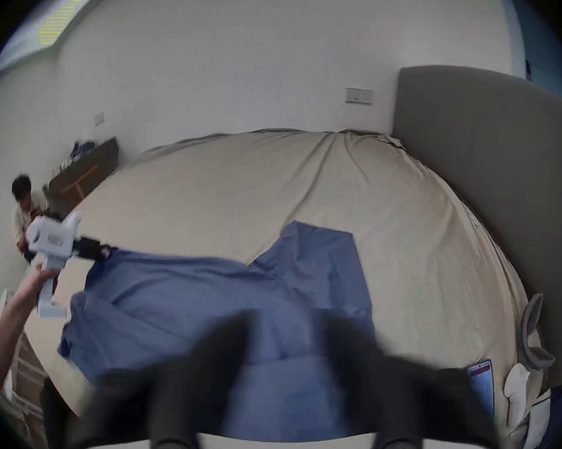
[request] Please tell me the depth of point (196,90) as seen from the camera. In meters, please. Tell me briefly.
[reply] Estimated at 1.005 m.
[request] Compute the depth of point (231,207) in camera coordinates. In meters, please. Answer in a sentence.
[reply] It's 0.498 m away.
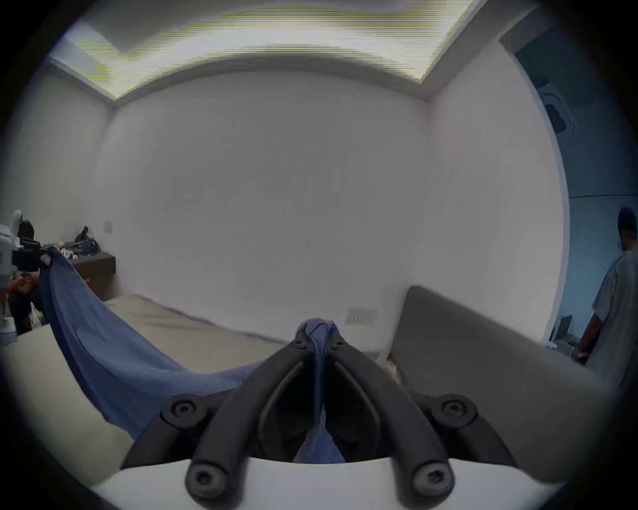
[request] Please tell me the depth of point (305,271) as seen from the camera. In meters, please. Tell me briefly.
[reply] Estimated at 1.040 m.
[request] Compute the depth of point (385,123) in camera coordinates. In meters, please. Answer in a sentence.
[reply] It's 0.975 m away.
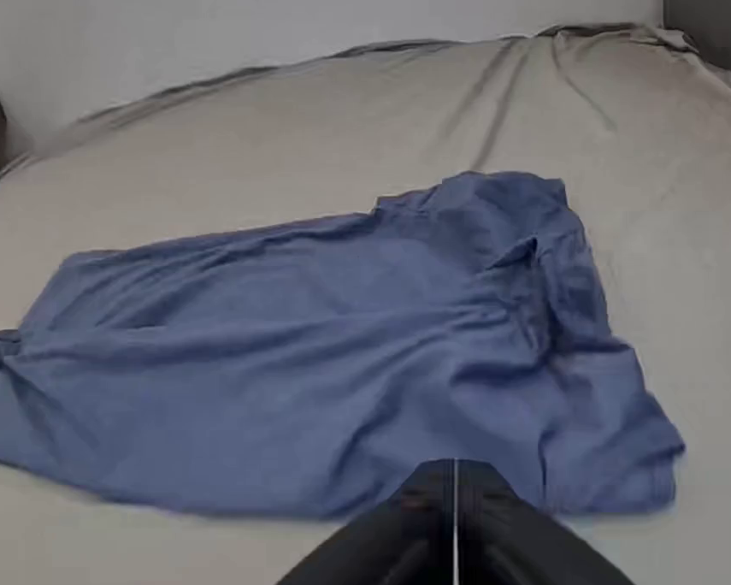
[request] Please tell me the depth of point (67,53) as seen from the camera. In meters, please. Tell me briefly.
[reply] Estimated at 1.344 m.
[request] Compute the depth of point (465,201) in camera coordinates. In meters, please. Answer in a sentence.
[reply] It's 0.417 m away.
